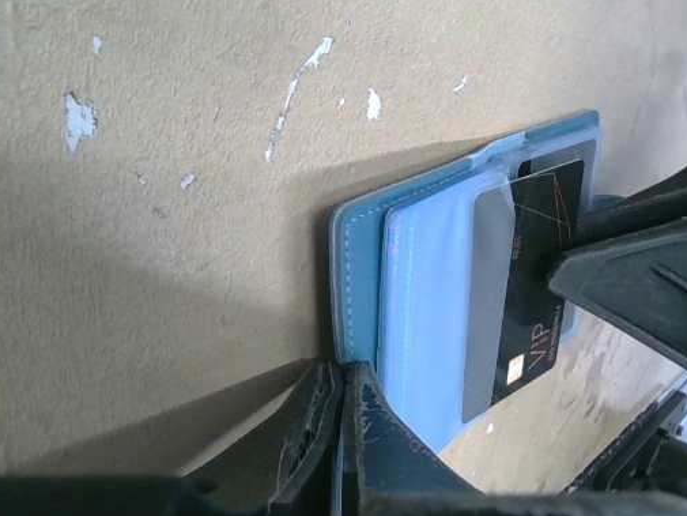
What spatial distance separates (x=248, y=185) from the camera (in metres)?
0.13

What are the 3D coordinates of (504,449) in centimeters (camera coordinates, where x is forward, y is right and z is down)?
(27.3, 7.7, 9.2)

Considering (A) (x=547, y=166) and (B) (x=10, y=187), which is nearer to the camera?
(B) (x=10, y=187)

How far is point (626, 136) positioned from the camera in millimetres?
272

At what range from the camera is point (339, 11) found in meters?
0.13

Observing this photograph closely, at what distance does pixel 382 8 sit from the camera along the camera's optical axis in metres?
0.14

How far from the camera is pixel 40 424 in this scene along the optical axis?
0.352 feet

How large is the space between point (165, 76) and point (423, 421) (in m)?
0.12

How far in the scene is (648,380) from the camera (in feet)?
1.49

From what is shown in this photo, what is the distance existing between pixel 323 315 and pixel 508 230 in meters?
0.07

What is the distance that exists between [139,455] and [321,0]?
0.10 meters

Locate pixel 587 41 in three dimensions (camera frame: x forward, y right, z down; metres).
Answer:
(0.218, 0.092, -0.082)

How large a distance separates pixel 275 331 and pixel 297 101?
54 mm

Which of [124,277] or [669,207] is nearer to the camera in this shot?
[124,277]

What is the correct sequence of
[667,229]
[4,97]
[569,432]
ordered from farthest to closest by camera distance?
[569,432], [667,229], [4,97]

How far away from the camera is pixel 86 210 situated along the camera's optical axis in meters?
0.10

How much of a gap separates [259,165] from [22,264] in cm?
4.9

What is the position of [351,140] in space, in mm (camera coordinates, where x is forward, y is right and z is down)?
(144, 2, -28)

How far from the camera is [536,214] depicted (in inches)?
7.70

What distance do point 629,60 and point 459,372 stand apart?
6.43 inches

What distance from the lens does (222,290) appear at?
0.13m

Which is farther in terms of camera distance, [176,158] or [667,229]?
[667,229]

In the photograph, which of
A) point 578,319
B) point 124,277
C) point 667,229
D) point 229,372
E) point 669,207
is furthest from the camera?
point 578,319
